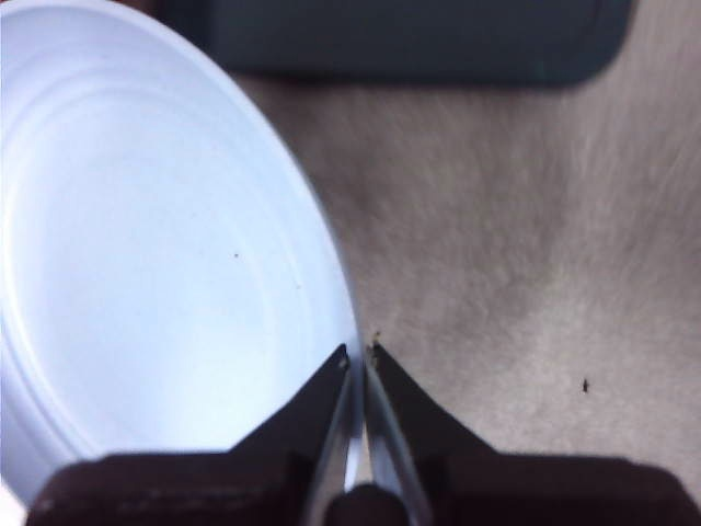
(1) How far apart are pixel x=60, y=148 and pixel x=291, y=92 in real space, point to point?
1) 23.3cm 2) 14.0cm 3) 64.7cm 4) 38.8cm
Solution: 2
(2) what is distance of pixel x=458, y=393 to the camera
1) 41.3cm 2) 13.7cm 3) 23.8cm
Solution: 3
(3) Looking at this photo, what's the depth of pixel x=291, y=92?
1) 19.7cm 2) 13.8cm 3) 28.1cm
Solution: 3
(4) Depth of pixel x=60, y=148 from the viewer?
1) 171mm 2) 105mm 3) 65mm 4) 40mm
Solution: 1
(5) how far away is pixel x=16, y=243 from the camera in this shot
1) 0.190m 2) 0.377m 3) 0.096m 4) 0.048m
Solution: 1
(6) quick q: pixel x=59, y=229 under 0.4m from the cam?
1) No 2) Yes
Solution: 2
